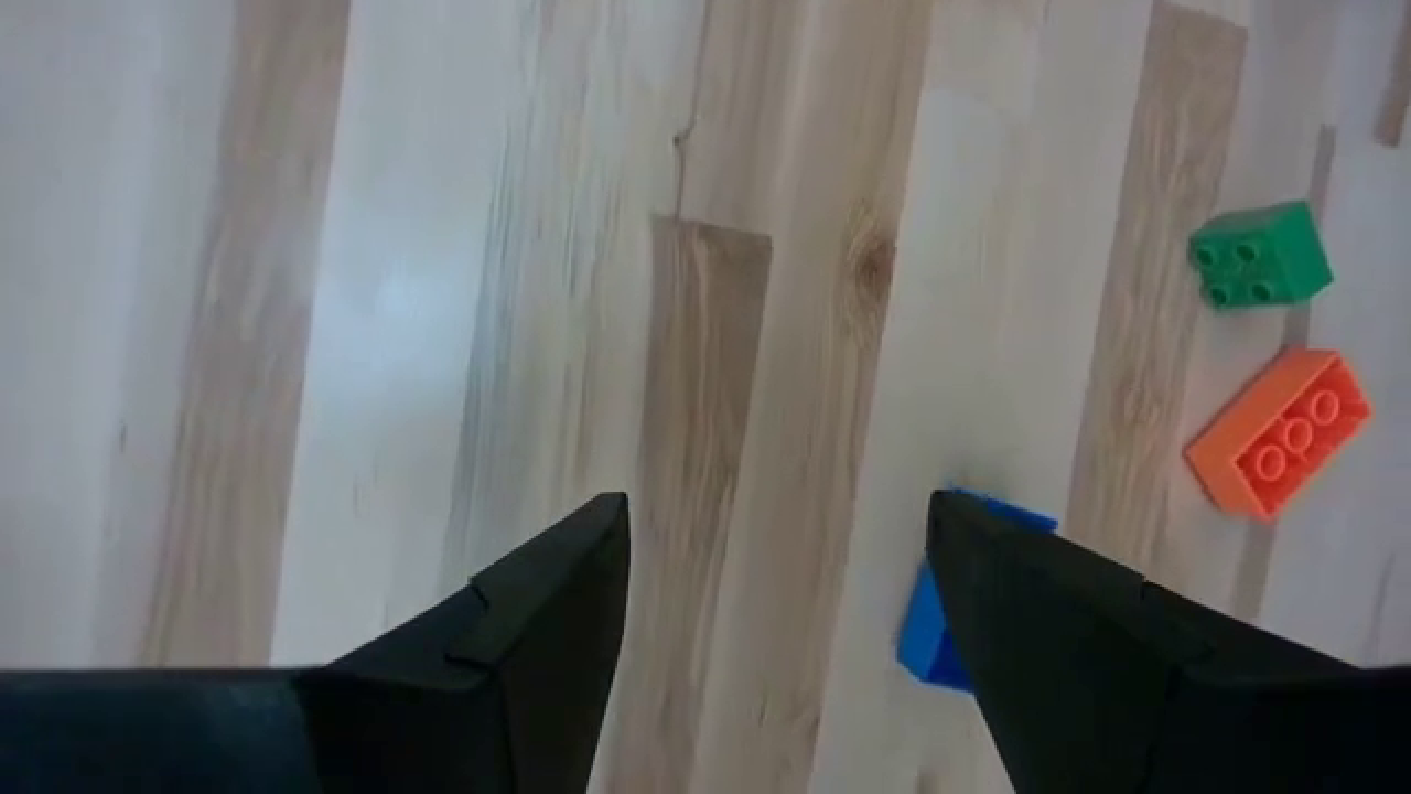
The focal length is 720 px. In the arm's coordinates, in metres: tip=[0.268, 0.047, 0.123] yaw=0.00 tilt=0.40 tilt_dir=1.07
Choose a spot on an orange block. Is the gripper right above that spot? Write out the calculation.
Orange block: at (1290, 420)
Going straight down, the gripper lands at: (671, 464)
Gap right in the image ≈ 0.229 m
Gap up in the image ≈ 0.012 m
Image right, in the arm's axes = (cos(yaw), sin(yaw)) = (cos(0.00), sin(0.00)) = (1.000, 0.000)
Image up, in the arm's axes = (-sin(yaw), cos(yaw)) = (0.000, 1.000)
Move = gap right × image right + gap up × image up = 0.229 × (1.000, 0.000) + 0.012 × (0.000, 1.000) = (0.229, 0.012) m
New position = tip + move = (0.268, 0.047) + (0.229, 0.012) = (0.497, 0.059) m
Length of the move = √(0.229² + 0.012²) = 0.229 m
Lined up (within 0.02 m)? 0.229 ≥ 0.02, so no
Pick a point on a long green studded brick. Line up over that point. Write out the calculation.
Long green studded brick: at (1257, 254)
Going straight down, the gripper lands at: (671, 464)
Gap right in the image ≈ 0.204 m
Gap up in the image ≈ 0.070 m
Image right, in the arm's axes = (cos(yaw), sin(yaw)) = (cos(0.00), sin(0.00)) = (1.000, 0.000)
Image up, in the arm's axes = (-sin(yaw), cos(yaw)) = (0.000, 1.000)
Move = gap right × image right + gap up × image up = 0.204 × (1.000, 0.000) + 0.070 × (0.000, 1.000) = (0.204, 0.070) m
New position = tip + move = (0.268, 0.047) + (0.204, 0.070) = (0.472, 0.117) m
Length of the move = √(0.204² + 0.070²) = 0.216 m
Lined up before moving (within 0.02 m)? 0.216 ≥ 0.02, so no
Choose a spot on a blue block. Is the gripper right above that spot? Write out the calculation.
Blue block: at (929, 658)
Going straight down, the gripper lands at: (671, 464)
Gap right in the image ≈ 0.083 m
Gap up in the image ≈ -0.064 m
Image right, in the arm's axes = (cos(yaw), sin(yaw)) = (cos(0.00), sin(0.00)) = (1.000, 0.000)
Image up, in the arm's axes = (-sin(yaw), cos(yaw)) = (0.000, 1.000)
Move = gap right × image right + gap up × image up = 0.083 × (1.000, 0.000) + (-0.064) × (0.000, 1.000) = (0.083, -0.064) m
New position = tip + move = (0.268, 0.047) + (0.083, -0.064) = (0.351, -0.017) m
Length of the move = √(0.083² + (-0.064)²) = 0.105 m
Lined up (within 0.02 m)? 0.105 ≥ 0.02, so no
